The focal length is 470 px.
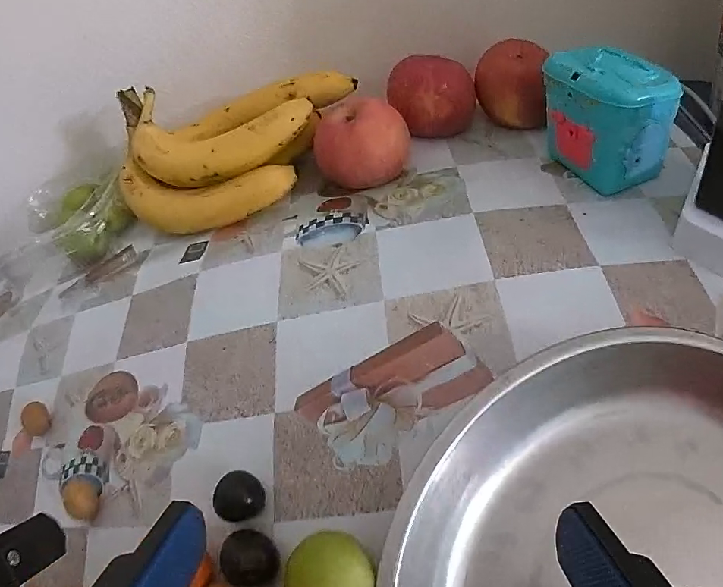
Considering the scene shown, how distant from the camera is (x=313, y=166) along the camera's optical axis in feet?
1.289

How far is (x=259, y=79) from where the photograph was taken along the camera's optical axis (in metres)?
0.415

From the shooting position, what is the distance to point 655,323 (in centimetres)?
22.0

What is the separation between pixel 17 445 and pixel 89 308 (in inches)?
5.18

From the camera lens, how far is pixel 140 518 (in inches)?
8.71

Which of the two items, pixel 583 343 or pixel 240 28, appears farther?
pixel 240 28

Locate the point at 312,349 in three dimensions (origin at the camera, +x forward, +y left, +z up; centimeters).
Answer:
(26.4, 2.8, -3.2)

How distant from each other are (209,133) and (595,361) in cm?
33.5

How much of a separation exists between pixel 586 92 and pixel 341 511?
0.277m

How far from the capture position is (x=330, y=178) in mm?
344

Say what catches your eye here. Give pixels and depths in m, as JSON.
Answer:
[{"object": "bananas", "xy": [221, 161], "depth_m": 0.334}, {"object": "green apple", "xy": [331, 582], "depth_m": 0.142}, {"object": "steel dish", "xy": [630, 359], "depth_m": 0.187}]

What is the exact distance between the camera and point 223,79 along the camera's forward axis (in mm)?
411

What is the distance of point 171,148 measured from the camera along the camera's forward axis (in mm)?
345

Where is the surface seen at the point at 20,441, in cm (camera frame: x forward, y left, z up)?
(28.5, 27.6, -10.3)

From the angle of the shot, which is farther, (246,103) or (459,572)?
(246,103)

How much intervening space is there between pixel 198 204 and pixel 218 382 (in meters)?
0.157

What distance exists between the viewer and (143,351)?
0.987 ft

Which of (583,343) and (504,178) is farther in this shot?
(504,178)
